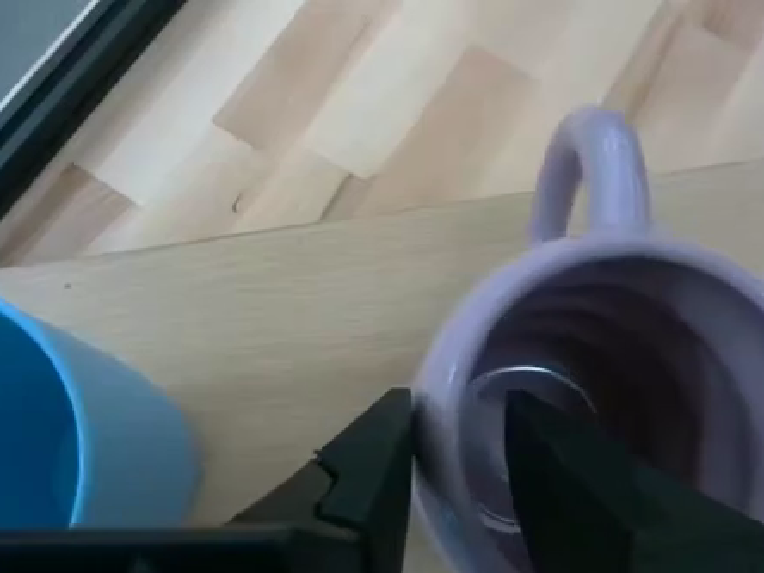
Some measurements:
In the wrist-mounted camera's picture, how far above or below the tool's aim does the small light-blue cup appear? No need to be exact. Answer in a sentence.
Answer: On the wrist cam picture, the small light-blue cup is away from where the fingers aim, vertically, by 4 centimetres down.
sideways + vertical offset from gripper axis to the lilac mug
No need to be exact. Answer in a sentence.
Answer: To point right at the lilac mug, I need to shift 4 centimetres right and 1 centimetre up.
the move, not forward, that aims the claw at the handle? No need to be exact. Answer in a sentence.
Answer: In the plane perpendicular to the gripper's axis, the tool must move to align with the handle by 3 centimetres right and 5 centimetres up.
